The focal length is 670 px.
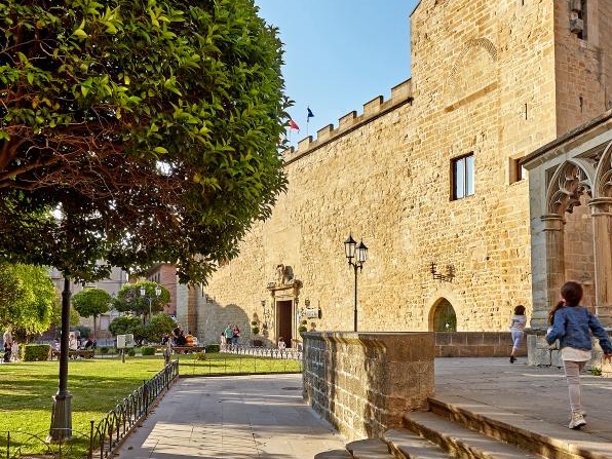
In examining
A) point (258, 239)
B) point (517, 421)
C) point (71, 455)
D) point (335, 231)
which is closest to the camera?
point (517, 421)

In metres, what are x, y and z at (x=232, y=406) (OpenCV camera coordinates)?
(-1.28, 3.10, 12.02)

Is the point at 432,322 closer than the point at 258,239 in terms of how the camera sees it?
Yes

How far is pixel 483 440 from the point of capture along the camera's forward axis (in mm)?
4965

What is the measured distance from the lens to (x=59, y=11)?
5.18 metres

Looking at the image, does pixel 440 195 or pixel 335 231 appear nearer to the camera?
pixel 440 195

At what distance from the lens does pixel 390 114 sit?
2384 centimetres

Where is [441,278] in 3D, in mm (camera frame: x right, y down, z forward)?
(4141, 1499, 20420)

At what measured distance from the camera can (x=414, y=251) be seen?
21953 mm

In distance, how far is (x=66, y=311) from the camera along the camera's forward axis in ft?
29.2

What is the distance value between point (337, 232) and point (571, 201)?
56.5 ft

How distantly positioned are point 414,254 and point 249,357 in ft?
27.7

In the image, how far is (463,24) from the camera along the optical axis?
19755mm

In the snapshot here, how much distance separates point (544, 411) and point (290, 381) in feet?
40.2

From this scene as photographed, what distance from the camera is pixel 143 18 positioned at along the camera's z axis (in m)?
4.87

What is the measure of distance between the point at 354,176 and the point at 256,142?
20472 mm

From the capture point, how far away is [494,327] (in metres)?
17.8

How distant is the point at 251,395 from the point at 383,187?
40.1ft

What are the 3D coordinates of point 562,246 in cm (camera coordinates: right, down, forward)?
(413, 28, 1065)

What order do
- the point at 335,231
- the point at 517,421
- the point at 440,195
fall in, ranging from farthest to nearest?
the point at 335,231 > the point at 440,195 > the point at 517,421

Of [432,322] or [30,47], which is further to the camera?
[432,322]

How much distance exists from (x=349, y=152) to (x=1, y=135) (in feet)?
74.2

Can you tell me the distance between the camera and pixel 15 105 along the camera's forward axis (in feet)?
17.3
